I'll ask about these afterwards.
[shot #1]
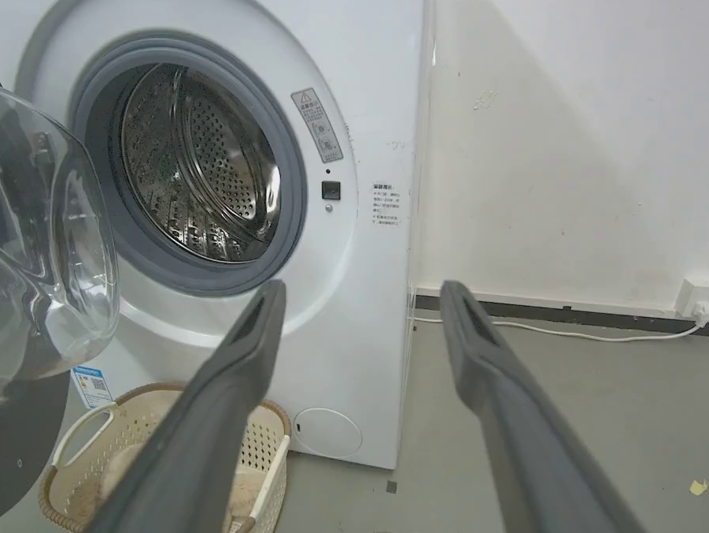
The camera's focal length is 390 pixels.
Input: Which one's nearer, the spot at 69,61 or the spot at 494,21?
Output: the spot at 69,61
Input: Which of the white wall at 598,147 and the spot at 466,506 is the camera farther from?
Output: the white wall at 598,147
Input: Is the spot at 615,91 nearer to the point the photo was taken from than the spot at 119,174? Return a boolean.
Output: false
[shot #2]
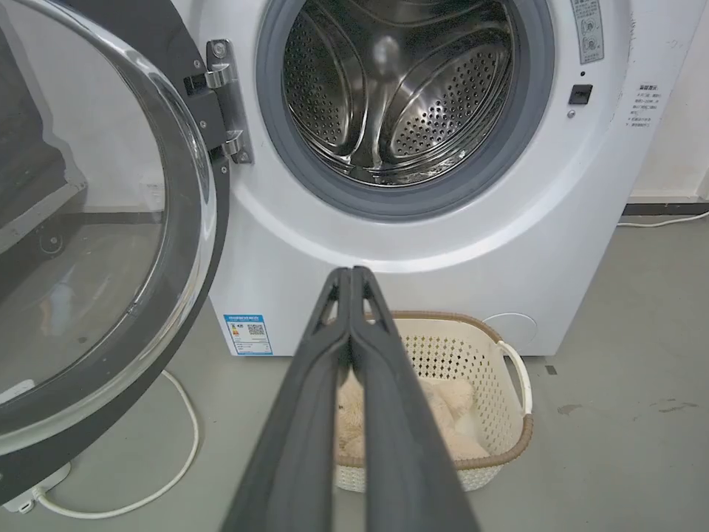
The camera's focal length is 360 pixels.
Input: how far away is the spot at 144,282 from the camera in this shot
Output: about 36.6 centimetres
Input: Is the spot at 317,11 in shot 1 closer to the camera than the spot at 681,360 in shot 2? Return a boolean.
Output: true
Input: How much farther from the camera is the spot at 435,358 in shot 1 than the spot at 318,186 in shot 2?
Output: 42.4 centimetres
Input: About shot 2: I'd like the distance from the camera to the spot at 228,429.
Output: about 60.8 centimetres
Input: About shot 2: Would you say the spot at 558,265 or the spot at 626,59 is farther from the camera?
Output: the spot at 558,265
